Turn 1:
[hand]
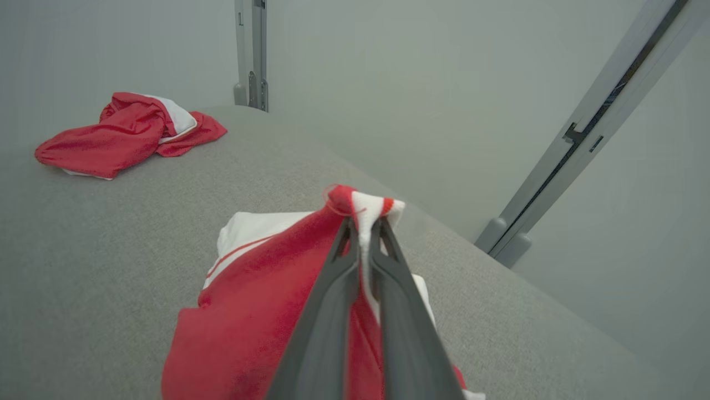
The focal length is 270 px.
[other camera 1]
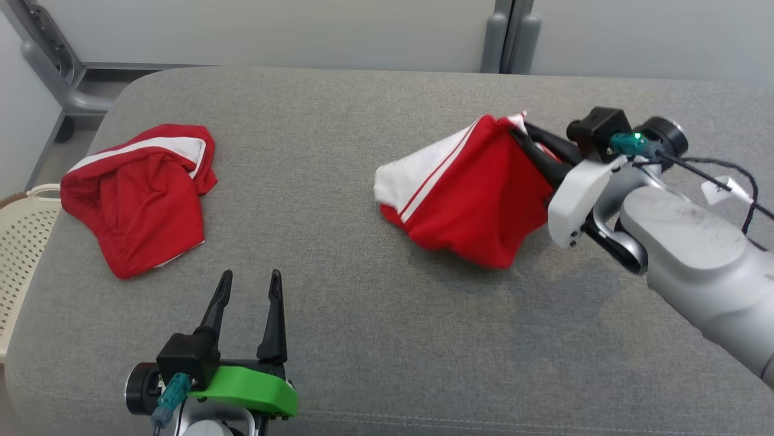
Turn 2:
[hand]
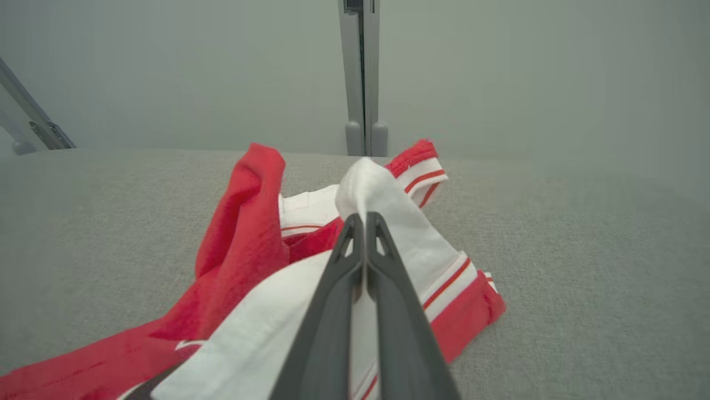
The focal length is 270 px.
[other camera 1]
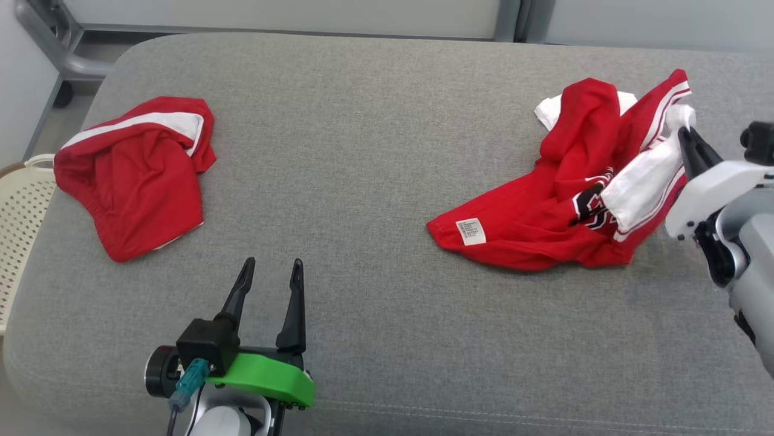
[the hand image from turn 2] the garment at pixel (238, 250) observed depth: 0.137 metres.
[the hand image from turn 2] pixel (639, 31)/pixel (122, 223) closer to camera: Pixel (122, 223).
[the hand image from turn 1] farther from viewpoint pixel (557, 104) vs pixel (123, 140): Pixel (557, 104).
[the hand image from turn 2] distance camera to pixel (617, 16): 0.446 metres.
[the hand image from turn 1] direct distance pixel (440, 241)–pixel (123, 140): 0.455 metres.
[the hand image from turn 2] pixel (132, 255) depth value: 0.247 metres.
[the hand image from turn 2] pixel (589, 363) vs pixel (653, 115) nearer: Pixel (589, 363).
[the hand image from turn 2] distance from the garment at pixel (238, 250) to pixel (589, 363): 0.231 metres.
